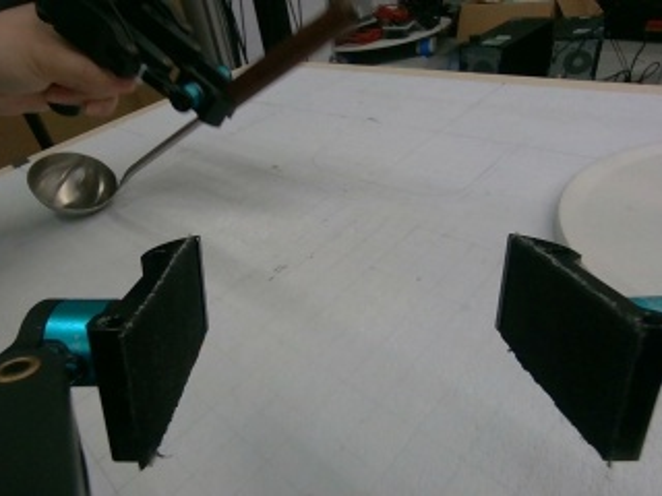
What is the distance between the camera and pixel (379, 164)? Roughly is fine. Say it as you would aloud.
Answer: Fifteen inches
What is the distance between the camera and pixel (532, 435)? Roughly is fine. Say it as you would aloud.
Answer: Seven inches
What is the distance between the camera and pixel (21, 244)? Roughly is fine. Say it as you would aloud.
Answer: Fourteen inches
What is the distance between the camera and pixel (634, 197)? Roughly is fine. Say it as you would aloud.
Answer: Ten inches
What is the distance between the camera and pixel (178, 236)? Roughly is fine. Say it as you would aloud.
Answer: Thirteen inches
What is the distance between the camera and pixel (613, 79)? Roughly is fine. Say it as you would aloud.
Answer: Seventy-one inches
